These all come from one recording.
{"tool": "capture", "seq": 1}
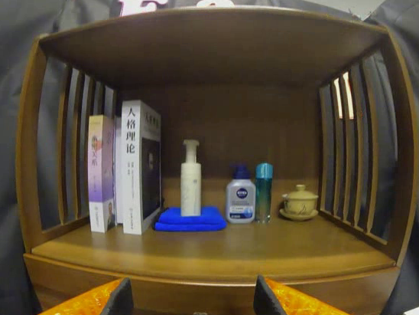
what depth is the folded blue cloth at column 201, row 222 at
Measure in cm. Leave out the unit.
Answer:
45
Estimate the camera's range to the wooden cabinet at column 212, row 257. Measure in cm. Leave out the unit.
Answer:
32
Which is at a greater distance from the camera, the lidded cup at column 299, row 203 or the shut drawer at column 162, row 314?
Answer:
lidded cup
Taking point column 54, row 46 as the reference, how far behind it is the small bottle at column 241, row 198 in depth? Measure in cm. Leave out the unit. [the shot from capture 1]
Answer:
18
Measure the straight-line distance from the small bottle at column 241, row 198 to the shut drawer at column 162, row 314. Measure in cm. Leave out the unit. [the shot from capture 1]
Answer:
31
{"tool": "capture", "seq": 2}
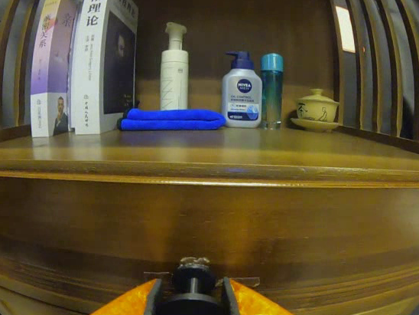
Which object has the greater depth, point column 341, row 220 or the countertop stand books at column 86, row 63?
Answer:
countertop stand books at column 86, row 63
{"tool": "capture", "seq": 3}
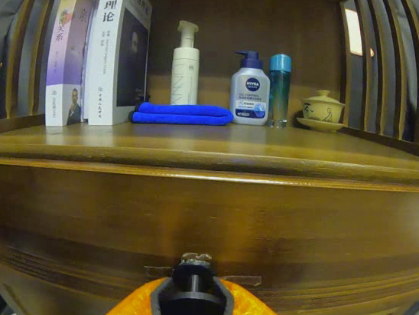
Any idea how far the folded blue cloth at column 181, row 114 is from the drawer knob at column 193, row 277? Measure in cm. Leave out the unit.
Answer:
25
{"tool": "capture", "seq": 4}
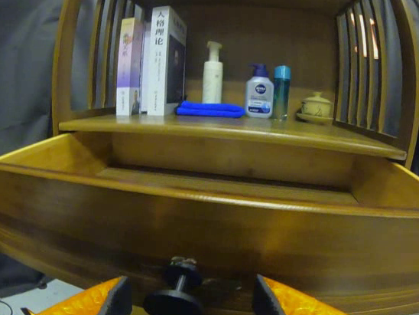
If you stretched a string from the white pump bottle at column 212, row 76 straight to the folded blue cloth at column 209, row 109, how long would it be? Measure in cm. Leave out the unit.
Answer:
11
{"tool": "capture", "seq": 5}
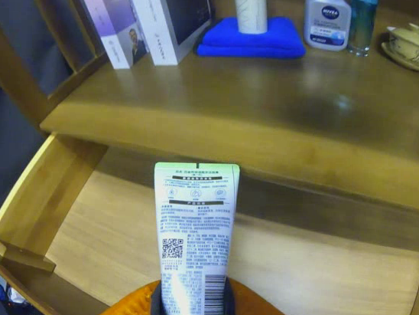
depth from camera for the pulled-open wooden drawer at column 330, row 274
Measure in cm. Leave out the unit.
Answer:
22
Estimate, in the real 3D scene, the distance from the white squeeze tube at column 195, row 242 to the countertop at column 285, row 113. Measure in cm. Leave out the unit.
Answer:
16
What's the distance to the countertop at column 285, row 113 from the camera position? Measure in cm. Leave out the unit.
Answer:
22
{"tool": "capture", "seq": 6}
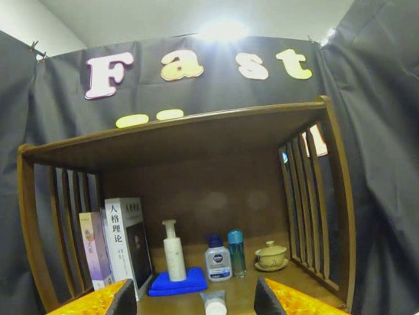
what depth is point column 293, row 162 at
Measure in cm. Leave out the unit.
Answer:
58
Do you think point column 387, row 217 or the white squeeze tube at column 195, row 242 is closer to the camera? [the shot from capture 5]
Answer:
white squeeze tube at column 195, row 242
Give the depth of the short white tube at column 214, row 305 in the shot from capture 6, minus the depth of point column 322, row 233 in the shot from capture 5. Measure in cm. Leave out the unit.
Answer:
9
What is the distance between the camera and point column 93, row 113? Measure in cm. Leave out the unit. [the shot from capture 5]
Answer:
26
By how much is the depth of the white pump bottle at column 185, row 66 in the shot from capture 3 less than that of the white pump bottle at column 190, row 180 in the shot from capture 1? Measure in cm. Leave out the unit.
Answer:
14
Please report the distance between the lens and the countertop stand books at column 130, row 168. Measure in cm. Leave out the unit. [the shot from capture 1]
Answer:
42
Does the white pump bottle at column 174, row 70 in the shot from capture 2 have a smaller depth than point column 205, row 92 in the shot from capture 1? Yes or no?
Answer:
yes
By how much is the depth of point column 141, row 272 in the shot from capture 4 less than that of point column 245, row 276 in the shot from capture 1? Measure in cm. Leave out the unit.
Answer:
11
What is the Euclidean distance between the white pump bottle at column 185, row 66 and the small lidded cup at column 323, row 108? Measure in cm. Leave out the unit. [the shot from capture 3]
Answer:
24
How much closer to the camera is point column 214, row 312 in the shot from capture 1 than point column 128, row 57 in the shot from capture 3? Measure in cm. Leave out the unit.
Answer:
7
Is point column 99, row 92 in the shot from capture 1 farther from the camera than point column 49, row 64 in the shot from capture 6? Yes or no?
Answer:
no
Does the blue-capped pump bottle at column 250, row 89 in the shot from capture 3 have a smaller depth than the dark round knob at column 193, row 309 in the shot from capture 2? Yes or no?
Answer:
no
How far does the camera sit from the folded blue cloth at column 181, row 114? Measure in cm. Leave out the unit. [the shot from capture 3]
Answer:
34
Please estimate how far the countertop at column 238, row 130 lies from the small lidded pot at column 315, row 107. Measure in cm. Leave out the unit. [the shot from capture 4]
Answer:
31
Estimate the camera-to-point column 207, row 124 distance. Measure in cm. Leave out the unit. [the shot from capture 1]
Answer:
62
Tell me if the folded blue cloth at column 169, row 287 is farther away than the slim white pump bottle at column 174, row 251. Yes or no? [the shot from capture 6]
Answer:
no
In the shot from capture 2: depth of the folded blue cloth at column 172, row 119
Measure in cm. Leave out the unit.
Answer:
32
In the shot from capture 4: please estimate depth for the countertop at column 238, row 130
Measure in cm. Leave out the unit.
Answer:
32
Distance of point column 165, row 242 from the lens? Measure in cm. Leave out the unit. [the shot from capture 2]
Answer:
14
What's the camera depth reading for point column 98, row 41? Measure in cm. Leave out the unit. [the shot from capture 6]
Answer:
241
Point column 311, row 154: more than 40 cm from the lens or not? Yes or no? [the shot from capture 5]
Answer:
no
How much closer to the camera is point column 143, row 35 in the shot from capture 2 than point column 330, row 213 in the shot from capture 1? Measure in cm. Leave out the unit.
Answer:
8
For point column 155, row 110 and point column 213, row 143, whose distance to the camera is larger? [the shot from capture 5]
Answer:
point column 155, row 110
